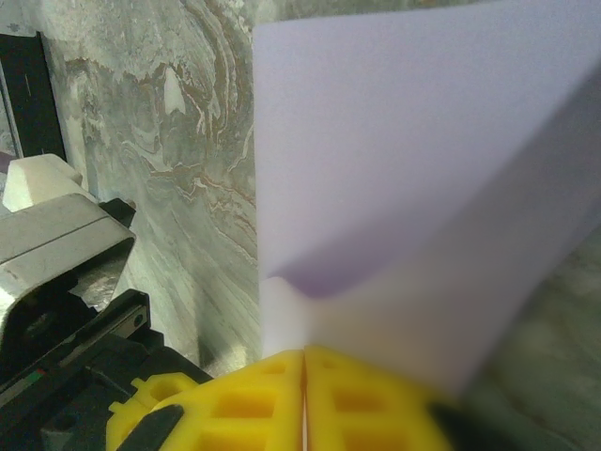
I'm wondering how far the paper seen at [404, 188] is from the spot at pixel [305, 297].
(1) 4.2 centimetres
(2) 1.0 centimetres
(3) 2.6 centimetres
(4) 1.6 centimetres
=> 1
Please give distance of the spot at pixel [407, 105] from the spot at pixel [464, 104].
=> 1.0 centimetres.
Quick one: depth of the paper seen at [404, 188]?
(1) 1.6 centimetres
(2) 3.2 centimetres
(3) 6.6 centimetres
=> 3
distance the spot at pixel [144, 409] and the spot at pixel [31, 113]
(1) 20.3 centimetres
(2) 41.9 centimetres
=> 2
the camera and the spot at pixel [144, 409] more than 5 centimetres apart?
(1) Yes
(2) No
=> 1
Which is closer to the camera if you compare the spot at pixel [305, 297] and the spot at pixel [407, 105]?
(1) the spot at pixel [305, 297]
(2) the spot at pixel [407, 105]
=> 2
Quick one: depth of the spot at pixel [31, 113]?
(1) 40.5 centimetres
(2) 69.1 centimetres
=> 1
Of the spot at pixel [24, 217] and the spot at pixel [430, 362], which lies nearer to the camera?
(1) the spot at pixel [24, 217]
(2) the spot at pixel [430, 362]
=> 2
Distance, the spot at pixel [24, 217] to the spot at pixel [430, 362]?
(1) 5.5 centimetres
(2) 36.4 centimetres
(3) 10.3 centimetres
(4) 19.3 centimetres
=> 3
